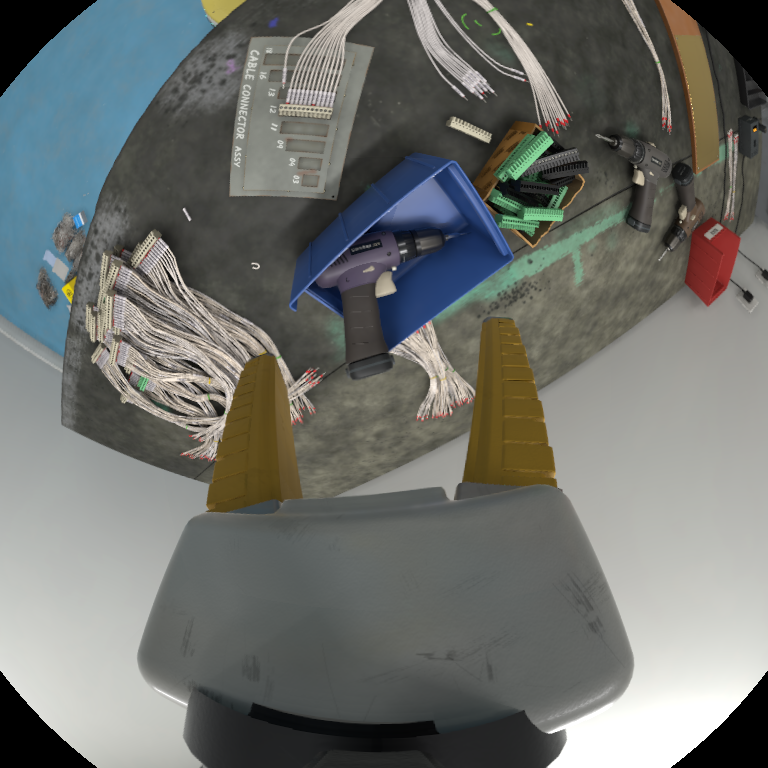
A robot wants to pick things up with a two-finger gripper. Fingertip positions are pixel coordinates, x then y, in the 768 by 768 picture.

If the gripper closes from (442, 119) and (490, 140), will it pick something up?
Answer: No

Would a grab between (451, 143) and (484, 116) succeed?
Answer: Yes

